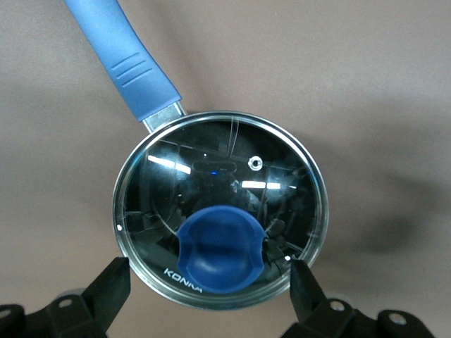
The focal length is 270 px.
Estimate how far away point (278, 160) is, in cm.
20.9
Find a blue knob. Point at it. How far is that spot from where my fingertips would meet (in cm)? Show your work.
Where the fingertips would meet: at (210, 275), depth ≈ 16.4 cm
Blue knob: at (220, 248), depth ≈ 18.0 cm
Ahead = object depth − fingertip depth = 18.0 − 16.4 = 1.6 cm
Right of the fingertips ≈ 0.6 cm
Down from the fingertips ≈ -1.2 cm
Distance = √(ahead² + right² + down²) = √(1.6² + 0.6² + (-1.2)²) = 2.1 cm
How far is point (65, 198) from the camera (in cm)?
29.9
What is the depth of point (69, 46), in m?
0.262
